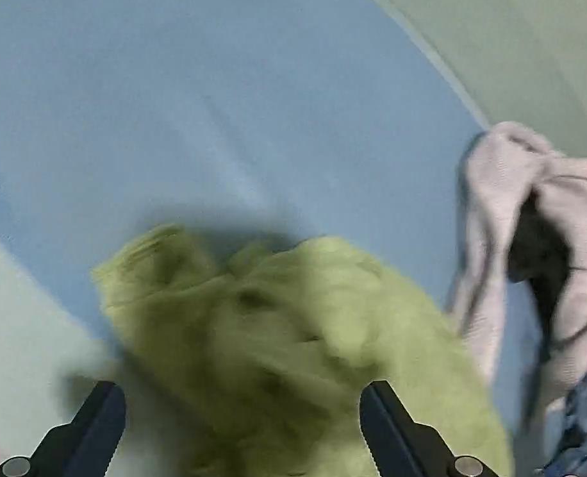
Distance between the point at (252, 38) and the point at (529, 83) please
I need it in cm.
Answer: Just about 40.6 centimetres.
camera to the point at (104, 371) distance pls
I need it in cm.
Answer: The camera is 16.5 centimetres from the point at (104, 371).
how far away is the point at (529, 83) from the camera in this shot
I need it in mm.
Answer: Roughly 455 millimetres.
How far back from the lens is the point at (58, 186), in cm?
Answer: About 17.7 centimetres.
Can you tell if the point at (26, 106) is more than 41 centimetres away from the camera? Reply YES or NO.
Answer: NO
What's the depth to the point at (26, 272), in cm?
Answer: Roughly 15.8 centimetres from the viewpoint.
